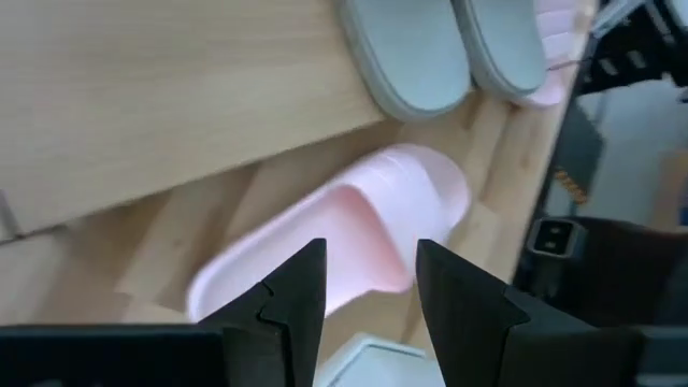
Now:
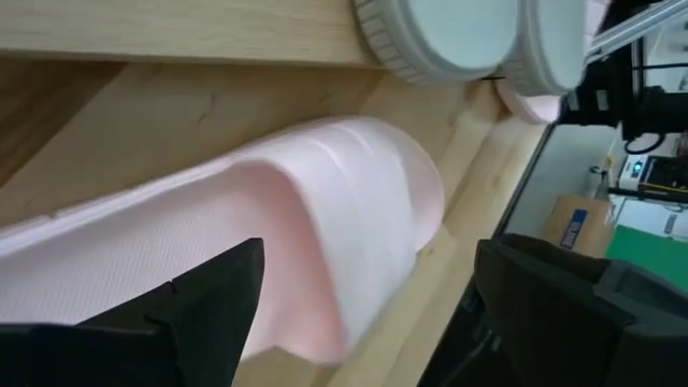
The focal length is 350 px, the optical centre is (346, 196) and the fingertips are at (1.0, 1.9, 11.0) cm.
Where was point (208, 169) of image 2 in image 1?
[315, 196]
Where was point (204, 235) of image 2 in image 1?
[321, 232]
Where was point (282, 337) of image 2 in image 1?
[374, 283]
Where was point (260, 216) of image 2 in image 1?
[348, 217]
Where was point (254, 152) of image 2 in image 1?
[337, 180]
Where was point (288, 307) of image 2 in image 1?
[374, 267]
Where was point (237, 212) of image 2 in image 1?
[335, 217]
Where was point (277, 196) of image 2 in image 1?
[355, 203]
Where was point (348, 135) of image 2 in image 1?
[387, 159]
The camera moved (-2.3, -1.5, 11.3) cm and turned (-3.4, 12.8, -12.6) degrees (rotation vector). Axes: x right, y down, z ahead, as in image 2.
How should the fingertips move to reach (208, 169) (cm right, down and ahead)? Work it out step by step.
Same point in image 1: (315, 196)
Lens distortion: small, but the parallax is too slight for a reliable depth
Depth by eye ≈ 13.4 cm
Right of the camera = (x - centre x) * depth / focal length = (208 - 346) * 13.4 / 350 = -5.3 cm
Down from the camera = (y - centre y) * depth / focal length = (169 - 196) * 13.4 / 350 = -1.0 cm
From the fingertips = (right, down, depth) - fingertips = (-5.3, -1.0, 13.4) - (1.0, 1.9, 11.0) = (-6.3, -2.9, 2.4) cm
Would closing now pinch that exact spot? no
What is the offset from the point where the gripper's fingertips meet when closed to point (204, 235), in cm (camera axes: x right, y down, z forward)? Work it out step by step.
Same point in image 1: (321, 232)
Lens distortion: small
With the camera's turn undone = (321, 232) rotated by (3.4, -12.8, 12.6) degrees = (235, 197)
Shift in y = 197 - 235 = -38 px
Pixels from centre = 197 - 196 = 1 px
Depth = (focal length * move down - pixels from centre * move ahead) / shift = (350 * (-1.5) - 1 * 11.3) / (-38) = (-525 - 11.3) / (-38) = -536.3 / (-38) = 14.1 cm
Right of the camera = (x - centre x) * depth / focal length = (204 - 346) * 14.1 / 350 = -5.7 cm
Down from the camera = (y - centre y) * depth / focal length = (235 - 196) * 14.1 / 350 = 1.6 cm
From the fingertips = (right, down, depth) - fingertips = (-5.7, 1.6, 14.1) - (1.0, 1.9, 11.0) = (-6.7, -0.3, 3.1) cm
Would closing now pinch that exact spot? no
